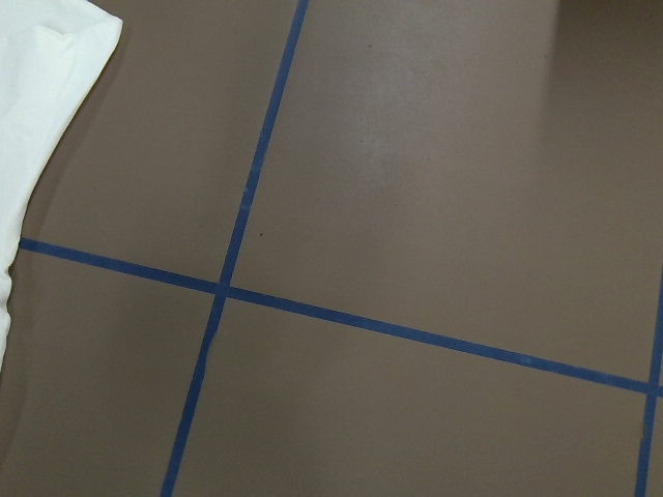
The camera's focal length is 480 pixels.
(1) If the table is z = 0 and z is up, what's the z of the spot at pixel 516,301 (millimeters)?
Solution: 0
